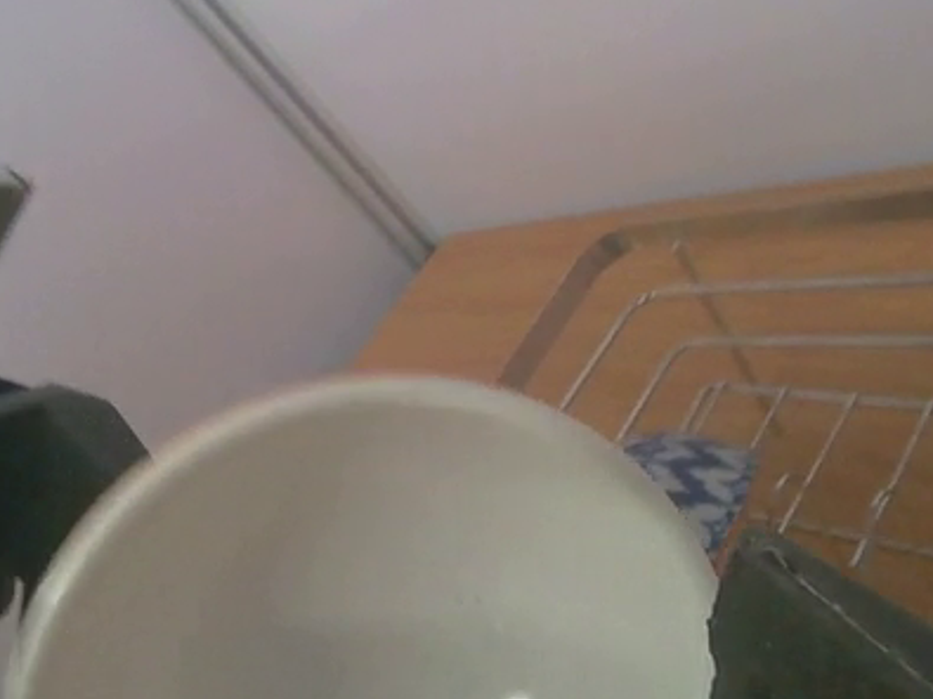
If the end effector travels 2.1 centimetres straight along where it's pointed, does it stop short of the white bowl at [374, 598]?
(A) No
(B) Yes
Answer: (B)
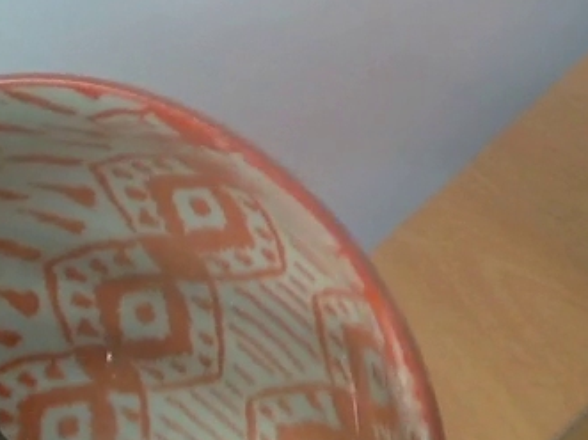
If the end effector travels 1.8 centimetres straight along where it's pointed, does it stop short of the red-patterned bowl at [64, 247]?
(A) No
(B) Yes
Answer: (B)
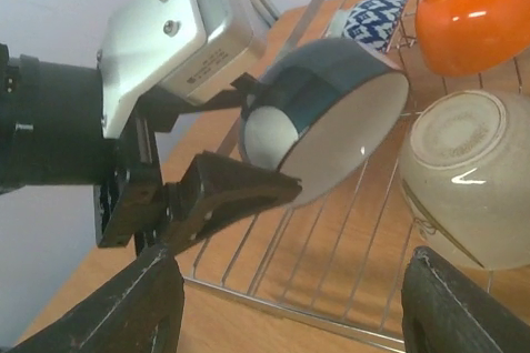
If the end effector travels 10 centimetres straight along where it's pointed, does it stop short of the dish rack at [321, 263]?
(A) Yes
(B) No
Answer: (A)
